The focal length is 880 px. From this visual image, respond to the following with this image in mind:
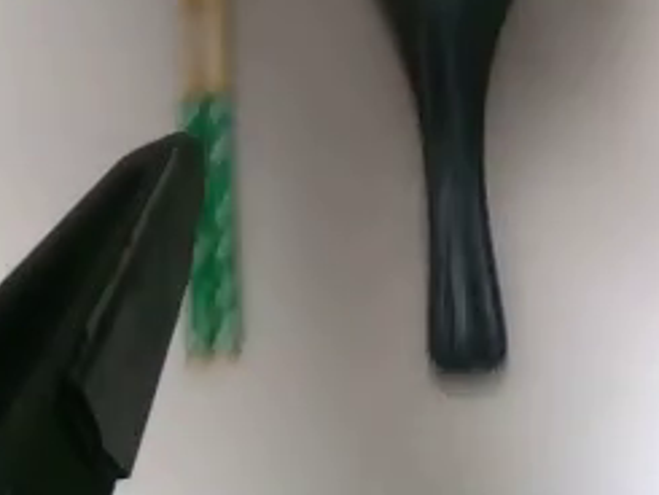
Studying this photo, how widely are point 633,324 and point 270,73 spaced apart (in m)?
0.13

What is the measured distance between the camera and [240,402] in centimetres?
27.0

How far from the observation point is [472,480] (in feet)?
0.87

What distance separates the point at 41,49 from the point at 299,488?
146 millimetres

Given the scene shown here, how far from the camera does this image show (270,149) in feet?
0.83

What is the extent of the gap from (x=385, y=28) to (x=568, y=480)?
0.470 feet

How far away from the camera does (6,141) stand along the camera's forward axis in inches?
10.32

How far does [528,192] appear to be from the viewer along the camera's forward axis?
25.1 cm

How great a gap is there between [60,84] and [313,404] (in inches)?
4.56

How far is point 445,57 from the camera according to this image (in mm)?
230

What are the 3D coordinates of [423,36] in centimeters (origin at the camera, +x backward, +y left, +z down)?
(-23.1, -2.5, -5.6)

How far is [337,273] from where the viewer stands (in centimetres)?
25.8

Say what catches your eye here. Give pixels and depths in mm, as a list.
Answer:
- black spoon (447,106): 234 mm

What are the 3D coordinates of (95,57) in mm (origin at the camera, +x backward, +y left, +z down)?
(-255, 64, -53)

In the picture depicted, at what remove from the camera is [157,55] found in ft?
0.83
